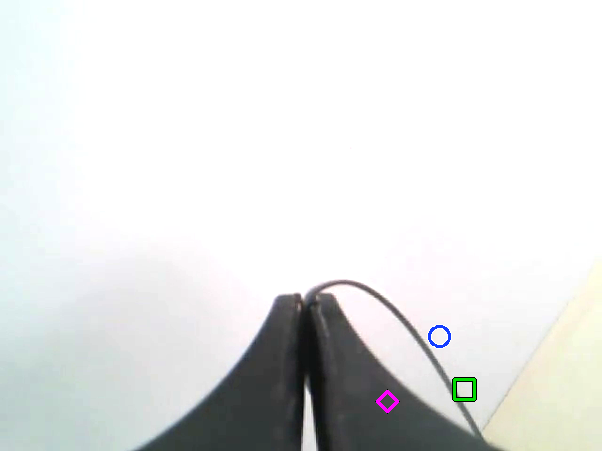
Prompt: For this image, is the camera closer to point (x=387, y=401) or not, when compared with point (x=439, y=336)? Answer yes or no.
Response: yes

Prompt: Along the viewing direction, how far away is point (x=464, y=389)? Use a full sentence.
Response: The distance from the camera to point (x=464, y=389) comes out to 788mm.

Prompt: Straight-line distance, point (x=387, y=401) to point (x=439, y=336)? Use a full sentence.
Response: Between point (x=387, y=401) and point (x=439, y=336), the distance is 749mm.

